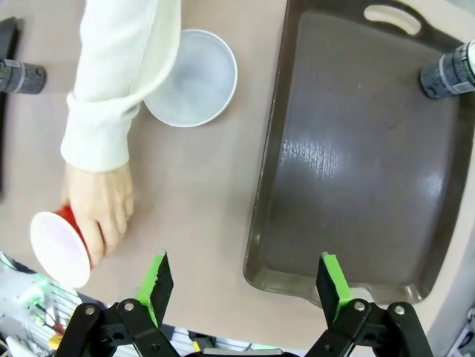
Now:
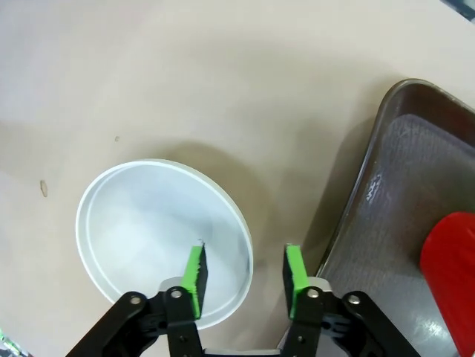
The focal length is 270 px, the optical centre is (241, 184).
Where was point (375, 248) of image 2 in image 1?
[315, 80]
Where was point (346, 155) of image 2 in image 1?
[282, 32]
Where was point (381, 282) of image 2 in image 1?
[327, 104]
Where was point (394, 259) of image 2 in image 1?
[330, 87]
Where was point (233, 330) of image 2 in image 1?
[236, 160]
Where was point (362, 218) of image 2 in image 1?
[300, 62]
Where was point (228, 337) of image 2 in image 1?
[234, 168]
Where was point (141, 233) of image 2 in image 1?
[174, 94]
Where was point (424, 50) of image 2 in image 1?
out of view
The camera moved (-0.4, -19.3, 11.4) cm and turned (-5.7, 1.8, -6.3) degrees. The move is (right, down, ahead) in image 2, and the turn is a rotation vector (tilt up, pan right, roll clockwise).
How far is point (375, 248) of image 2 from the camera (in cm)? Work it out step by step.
Match in image 1: (315, 80)
Lens distortion: too large to triangulate
Estimated depth ≈ 17.8 cm
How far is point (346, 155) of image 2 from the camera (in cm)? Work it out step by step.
Match in image 1: (282, 32)
Lens distortion: too large to triangulate
Estimated depth ≈ 16.6 cm
